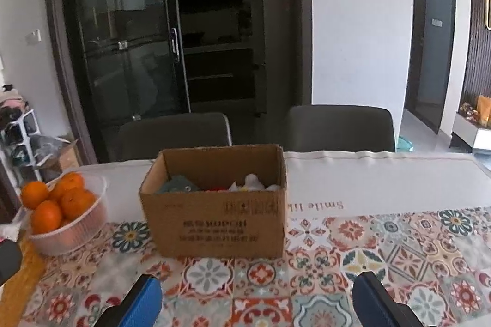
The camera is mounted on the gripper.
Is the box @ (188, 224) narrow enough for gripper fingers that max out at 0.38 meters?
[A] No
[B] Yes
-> [B]
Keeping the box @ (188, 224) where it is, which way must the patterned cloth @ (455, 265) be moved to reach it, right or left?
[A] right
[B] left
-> [B]
